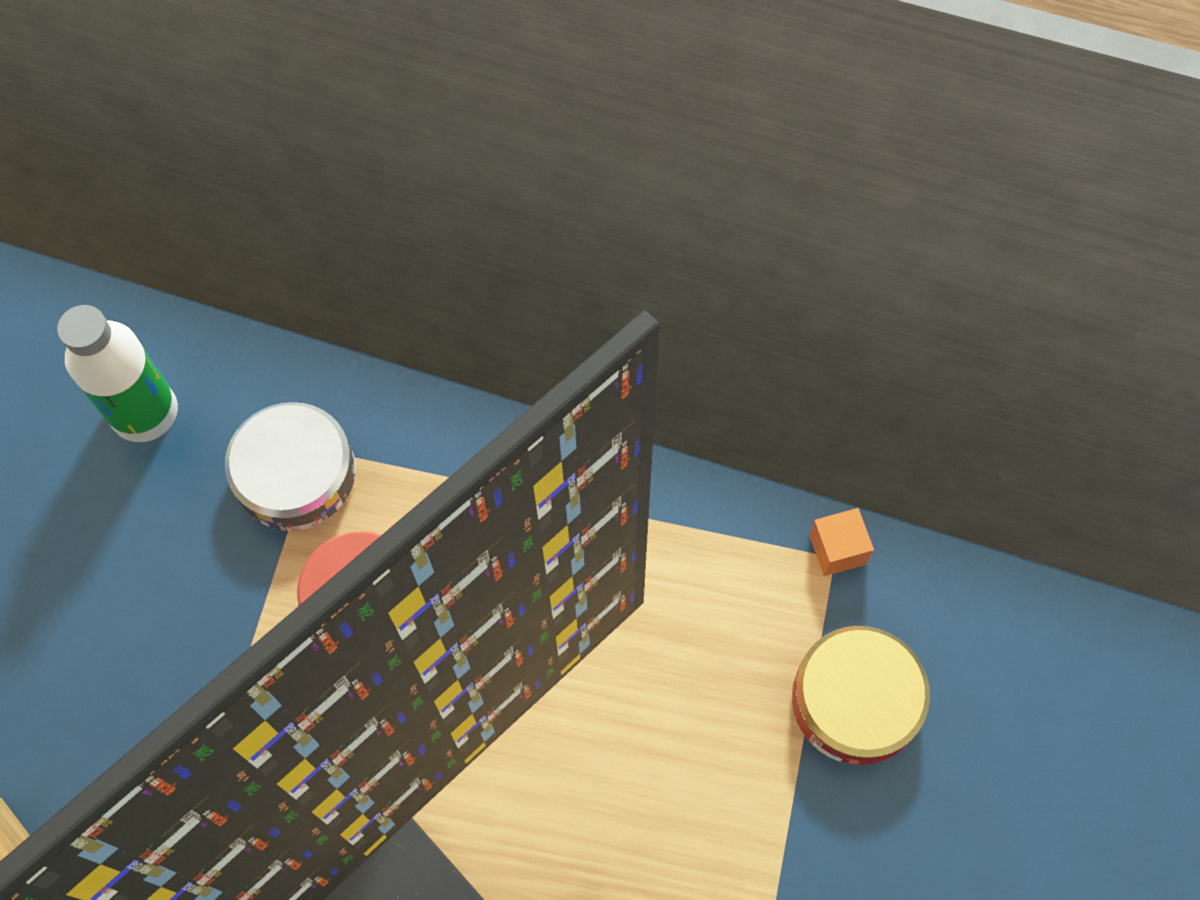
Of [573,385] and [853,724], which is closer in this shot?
[573,385]

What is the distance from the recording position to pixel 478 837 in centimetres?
93.2

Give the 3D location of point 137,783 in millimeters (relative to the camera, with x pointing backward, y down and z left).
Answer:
(-485, 110, 153)

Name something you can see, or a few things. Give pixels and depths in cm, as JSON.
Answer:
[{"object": "can", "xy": [290, 466], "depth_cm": 99.4}]

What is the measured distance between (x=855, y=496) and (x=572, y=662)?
2.792 ft

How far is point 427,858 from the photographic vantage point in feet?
3.01

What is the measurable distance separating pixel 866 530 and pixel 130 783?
59.9 centimetres

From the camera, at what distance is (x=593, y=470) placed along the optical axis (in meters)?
0.61

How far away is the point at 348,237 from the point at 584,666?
0.66 metres

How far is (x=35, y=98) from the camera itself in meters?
1.43

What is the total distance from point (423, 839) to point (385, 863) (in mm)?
27

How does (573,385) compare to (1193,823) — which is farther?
(1193,823)

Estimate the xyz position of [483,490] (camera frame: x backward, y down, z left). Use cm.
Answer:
(-52.7, 1.5, 4.2)

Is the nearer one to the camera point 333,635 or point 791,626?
point 333,635

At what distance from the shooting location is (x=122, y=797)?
48.4cm

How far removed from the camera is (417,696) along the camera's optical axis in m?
0.66

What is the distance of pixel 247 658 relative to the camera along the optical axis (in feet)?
1.61

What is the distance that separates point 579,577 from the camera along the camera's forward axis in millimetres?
716
